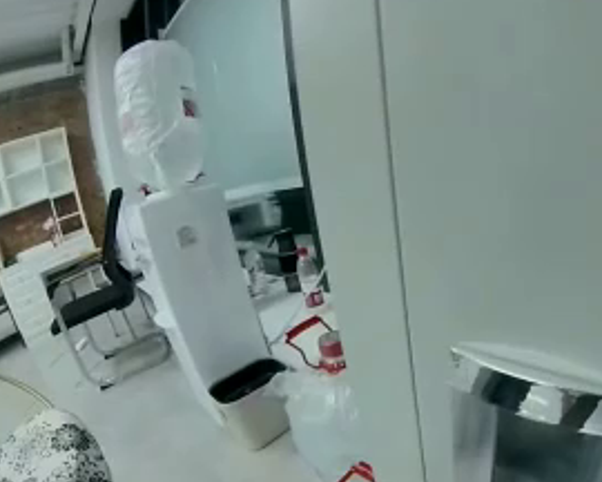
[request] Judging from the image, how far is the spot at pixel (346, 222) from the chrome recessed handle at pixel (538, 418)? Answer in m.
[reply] 0.072 m.
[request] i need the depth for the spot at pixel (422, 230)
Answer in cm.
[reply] 7.0 cm.
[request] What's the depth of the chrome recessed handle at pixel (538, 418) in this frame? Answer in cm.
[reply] 6.0 cm.
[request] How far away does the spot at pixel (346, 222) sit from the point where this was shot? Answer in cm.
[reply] 9.1 cm.
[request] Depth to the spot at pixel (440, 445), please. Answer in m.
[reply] 0.092 m.
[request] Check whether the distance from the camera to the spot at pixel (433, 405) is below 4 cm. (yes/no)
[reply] No.
